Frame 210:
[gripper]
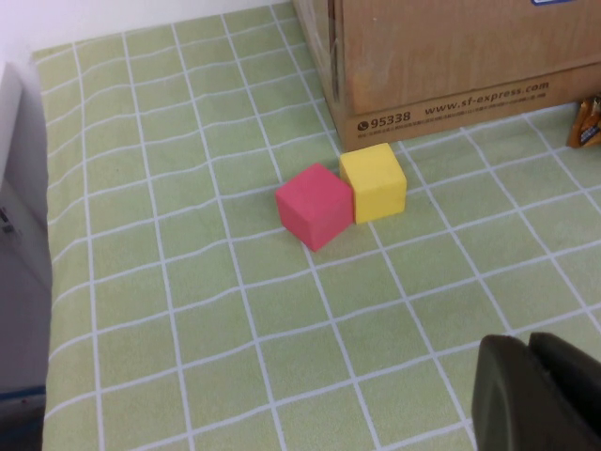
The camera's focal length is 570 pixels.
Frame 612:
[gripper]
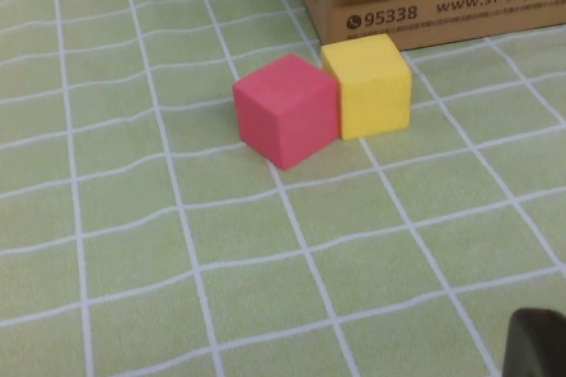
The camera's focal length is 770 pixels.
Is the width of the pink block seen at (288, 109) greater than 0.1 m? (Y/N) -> N
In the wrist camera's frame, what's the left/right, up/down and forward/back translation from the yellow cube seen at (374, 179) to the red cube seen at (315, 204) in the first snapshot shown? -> left by 0.040 m, down by 0.017 m and back by 0.008 m
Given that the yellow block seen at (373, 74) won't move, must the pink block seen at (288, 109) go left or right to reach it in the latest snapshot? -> right
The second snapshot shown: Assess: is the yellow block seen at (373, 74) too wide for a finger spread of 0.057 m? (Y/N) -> N
